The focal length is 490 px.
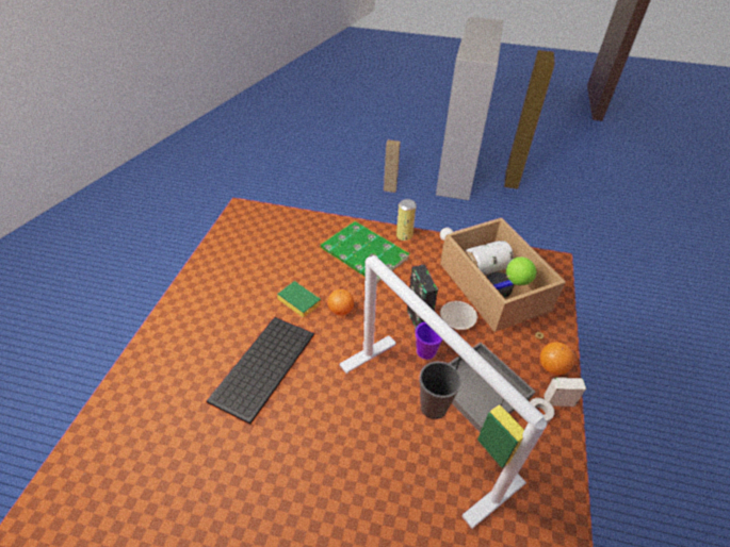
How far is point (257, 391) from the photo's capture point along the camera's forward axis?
1191 millimetres

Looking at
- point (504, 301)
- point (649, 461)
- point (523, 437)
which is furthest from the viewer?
point (649, 461)

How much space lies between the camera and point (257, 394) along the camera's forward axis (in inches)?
46.78

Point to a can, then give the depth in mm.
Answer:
(406, 219), 1555 mm

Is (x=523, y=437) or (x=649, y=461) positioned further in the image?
(x=649, y=461)

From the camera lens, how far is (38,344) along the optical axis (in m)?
2.358

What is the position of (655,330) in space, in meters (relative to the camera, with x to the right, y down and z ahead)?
(1.482, 0.291, 2.485)

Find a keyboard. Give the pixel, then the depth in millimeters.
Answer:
[260, 370], 1233 millimeters

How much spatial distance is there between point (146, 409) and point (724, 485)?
7.106 feet

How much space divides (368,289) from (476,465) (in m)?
0.465

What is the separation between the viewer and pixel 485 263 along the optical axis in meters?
1.430

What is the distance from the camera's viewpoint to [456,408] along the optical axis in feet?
3.885

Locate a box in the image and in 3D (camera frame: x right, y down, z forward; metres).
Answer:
[565,392], at (0.474, 0.281, 1.149)

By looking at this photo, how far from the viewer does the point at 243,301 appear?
4.659ft

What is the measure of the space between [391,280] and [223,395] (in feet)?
1.719

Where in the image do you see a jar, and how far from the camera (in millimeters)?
(491, 257), 1438 millimeters

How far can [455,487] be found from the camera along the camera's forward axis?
104.8 cm

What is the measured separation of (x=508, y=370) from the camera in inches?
48.84

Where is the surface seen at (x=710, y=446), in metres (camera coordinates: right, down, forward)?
(1.459, 0.732, 2.043)

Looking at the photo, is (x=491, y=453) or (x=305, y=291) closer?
(x=491, y=453)

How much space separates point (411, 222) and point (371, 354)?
1.631 ft
